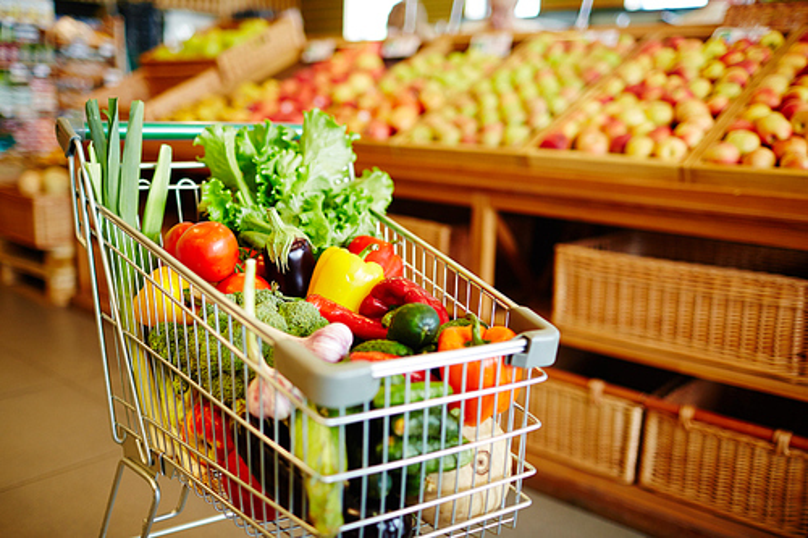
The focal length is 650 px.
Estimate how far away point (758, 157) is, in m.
1.785
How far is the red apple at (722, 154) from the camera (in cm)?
183.8
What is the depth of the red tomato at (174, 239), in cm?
119.3
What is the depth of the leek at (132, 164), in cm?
109.7
